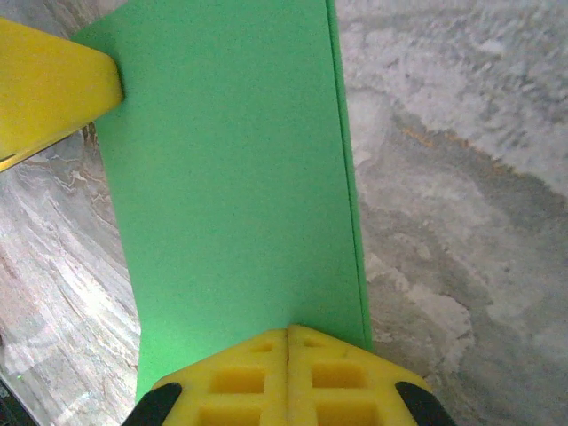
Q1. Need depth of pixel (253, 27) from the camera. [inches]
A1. 3.0 inches.

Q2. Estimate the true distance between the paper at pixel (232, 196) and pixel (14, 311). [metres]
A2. 0.275 metres.

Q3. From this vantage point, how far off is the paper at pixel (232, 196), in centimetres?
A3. 9.3 centimetres.

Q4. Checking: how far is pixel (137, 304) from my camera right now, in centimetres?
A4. 14.1 centimetres.

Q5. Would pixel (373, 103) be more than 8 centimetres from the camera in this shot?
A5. No.

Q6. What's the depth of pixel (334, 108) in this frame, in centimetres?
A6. 7.0 centimetres.

